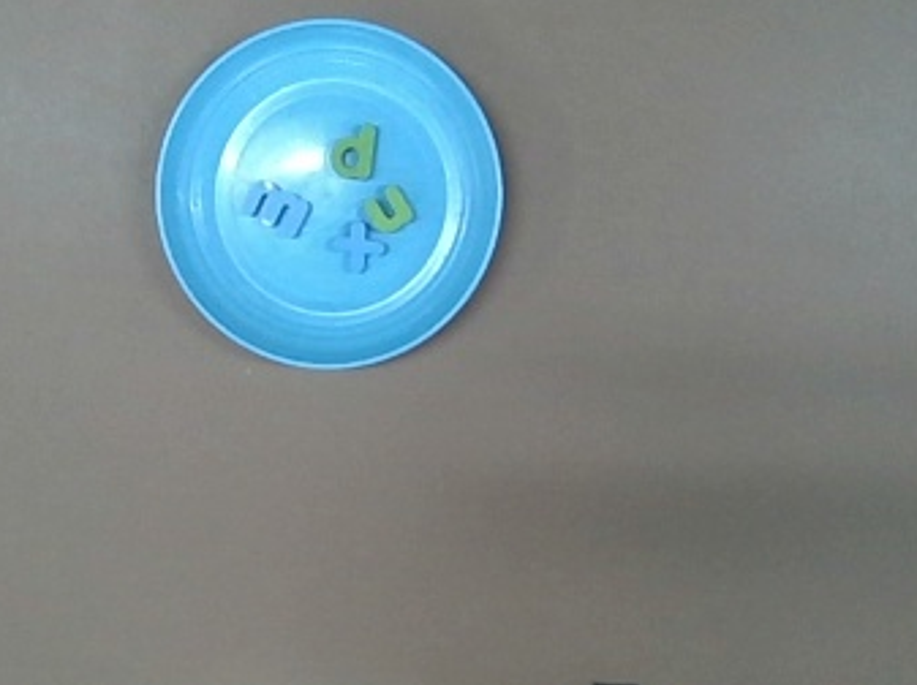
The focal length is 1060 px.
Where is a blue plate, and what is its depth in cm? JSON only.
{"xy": [330, 178], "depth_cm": 62.0}
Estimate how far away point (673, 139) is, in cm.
61.2
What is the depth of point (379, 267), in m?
0.62
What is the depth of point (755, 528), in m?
0.64
